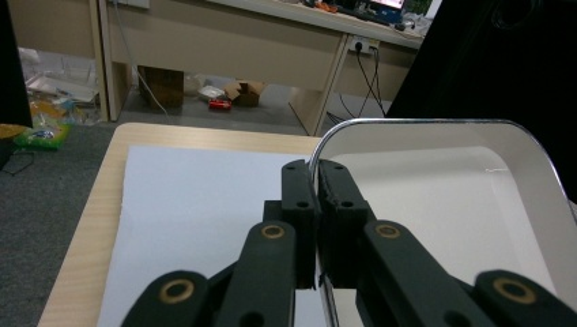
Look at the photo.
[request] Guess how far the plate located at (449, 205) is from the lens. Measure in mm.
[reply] 184 mm, roughly.
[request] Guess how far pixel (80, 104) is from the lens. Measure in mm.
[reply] 1563 mm, roughly.
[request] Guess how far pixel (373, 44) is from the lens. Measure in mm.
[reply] 1662 mm, roughly.
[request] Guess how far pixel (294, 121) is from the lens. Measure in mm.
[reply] 2127 mm, roughly.
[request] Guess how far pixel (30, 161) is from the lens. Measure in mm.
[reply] 1216 mm, roughly.
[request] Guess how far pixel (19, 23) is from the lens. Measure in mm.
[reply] 1255 mm, roughly.
